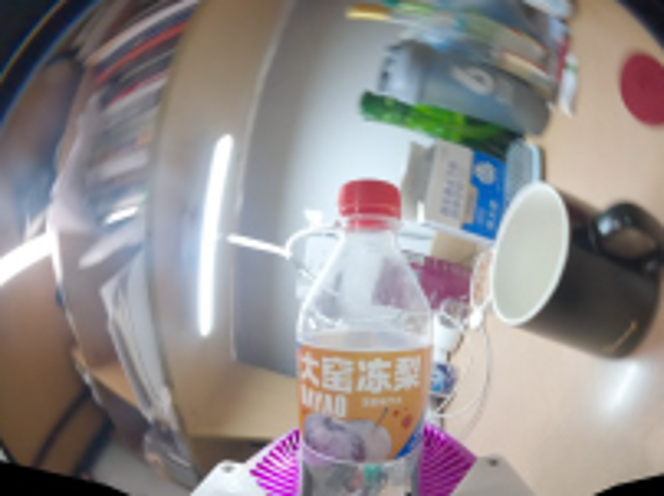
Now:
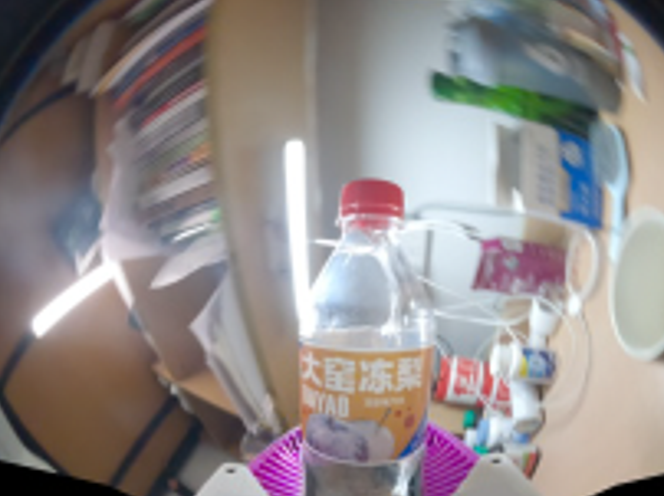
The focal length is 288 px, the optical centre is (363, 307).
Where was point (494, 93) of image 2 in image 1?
[419, 114]
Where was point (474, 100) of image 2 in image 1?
[399, 119]
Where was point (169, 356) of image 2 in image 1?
[85, 341]
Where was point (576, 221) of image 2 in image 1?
[479, 234]
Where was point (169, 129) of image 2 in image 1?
[128, 111]
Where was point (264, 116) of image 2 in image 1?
[206, 111]
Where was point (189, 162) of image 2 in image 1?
[134, 144]
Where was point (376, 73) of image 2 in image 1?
[320, 91]
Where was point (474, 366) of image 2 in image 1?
hidden
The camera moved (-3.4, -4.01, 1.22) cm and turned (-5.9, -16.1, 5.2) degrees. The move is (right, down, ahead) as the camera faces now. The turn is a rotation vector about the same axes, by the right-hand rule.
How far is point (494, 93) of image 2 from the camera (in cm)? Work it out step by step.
Same point in image 1: (419, 114)
Lens distortion: too large to triangulate
Depth by eye ≈ 27.5 cm
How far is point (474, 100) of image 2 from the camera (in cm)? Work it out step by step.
Same point in image 1: (399, 119)
Lens distortion: too large to triangulate
Depth by eye ≈ 29.5 cm
